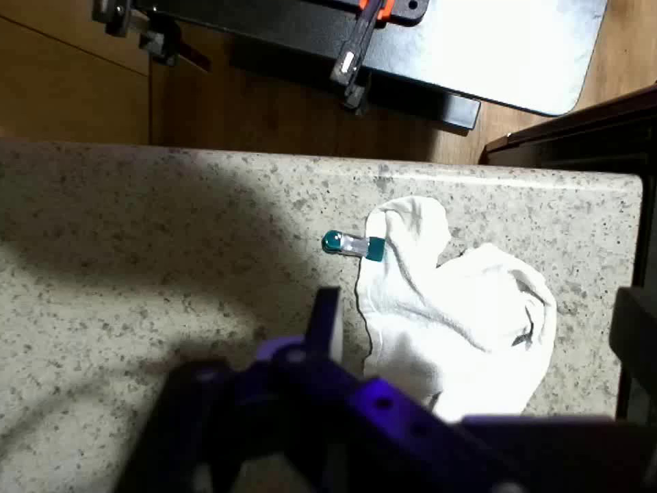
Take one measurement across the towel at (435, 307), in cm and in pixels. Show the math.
True size ≈ 19.4 cm
Opposite edges: (360, 265), (546, 370)
Size in pixels = √((546 - 360)² + (370 - 265)²) = 214 px
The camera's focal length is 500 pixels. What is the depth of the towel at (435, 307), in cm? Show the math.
Distance = focal length · true size / size in pixels = 500 · 19.4 / 214 = 45.3 cm
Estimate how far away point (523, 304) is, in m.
0.429
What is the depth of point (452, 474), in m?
0.072
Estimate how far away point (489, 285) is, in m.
0.423
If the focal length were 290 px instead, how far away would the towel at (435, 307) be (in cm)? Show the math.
Distance = focal length · true size / size in pixels = 290 · 19.4 / 214 = 26.3 cm
